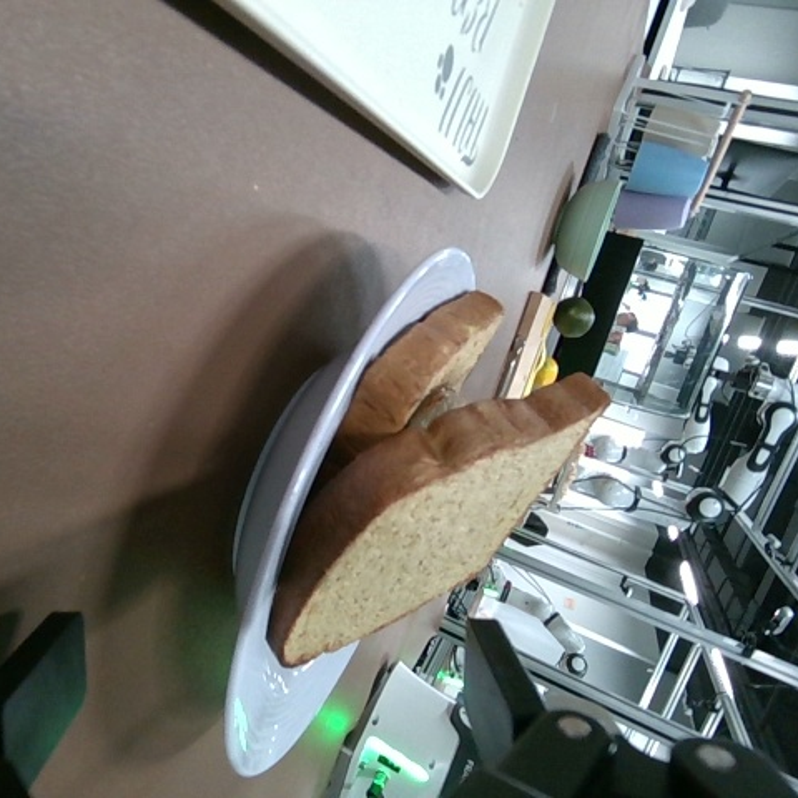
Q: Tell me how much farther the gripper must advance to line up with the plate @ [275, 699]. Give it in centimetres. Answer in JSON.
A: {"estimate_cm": 7.1}
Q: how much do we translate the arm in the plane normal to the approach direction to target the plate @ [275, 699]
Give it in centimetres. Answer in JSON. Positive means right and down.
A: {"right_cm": -0.5, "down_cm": 5.3}
